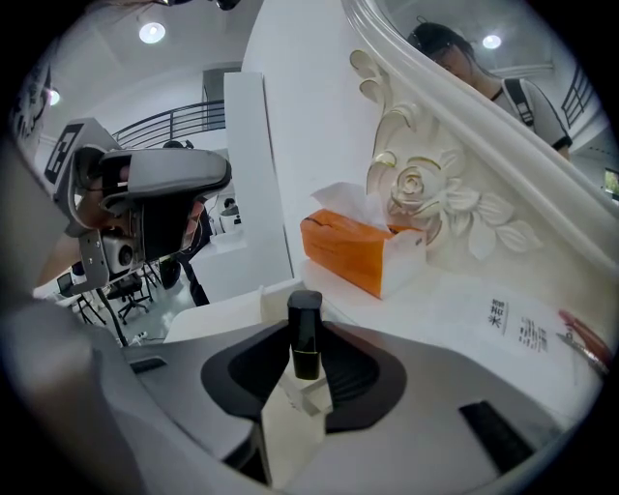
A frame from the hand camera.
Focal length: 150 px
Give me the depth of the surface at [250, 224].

792 millimetres from the camera.

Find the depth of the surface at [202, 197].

I'd estimate 104 millimetres.

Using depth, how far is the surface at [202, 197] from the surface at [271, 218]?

My estimate is 736 millimetres.

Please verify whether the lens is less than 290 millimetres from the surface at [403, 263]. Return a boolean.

true

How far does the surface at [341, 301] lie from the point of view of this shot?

The camera is 141 millimetres from the surface at [341, 301].

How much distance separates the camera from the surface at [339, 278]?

172 millimetres or so.

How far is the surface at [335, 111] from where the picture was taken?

Maybe 223 millimetres.

